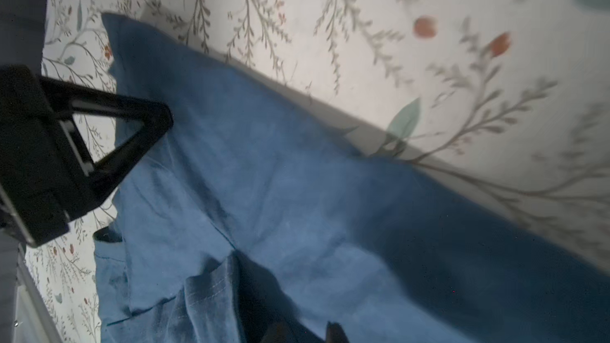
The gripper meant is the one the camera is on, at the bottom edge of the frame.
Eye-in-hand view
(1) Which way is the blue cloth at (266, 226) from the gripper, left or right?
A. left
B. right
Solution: A. left
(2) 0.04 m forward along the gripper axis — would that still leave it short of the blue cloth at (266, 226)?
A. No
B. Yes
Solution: B. Yes
